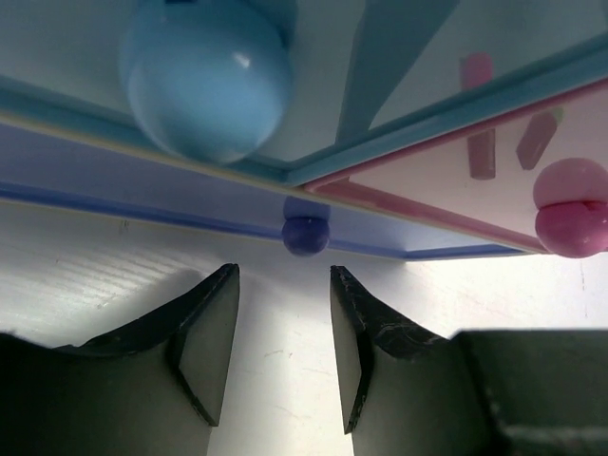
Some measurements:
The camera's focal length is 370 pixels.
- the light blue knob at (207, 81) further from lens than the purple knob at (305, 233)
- No
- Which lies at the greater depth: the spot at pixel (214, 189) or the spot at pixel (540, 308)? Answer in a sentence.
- It's the spot at pixel (540, 308).
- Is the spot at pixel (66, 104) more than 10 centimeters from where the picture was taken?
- No
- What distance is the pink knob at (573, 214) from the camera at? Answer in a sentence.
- The camera is 10.1 centimeters from the pink knob at (573, 214).
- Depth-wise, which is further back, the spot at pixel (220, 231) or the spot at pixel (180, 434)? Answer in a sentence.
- That's the spot at pixel (220, 231).
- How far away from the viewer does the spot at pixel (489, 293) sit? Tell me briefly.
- Looks like 31.4 centimeters.
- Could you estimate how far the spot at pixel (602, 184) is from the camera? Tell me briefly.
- 8.8 centimeters from the camera.
